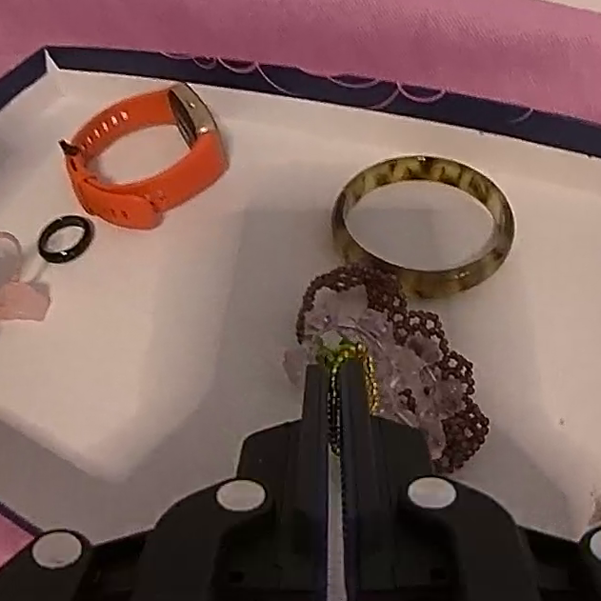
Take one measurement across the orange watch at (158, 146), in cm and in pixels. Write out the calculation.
Physical span: about 6.1 cm
Opposite edges: (81, 204), (208, 109)
Span in the image = sqrt((208 - 81)^2 + (204 - 109)^2) = 159 px
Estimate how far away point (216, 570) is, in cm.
6.3
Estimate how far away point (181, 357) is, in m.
0.172
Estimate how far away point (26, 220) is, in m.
0.219
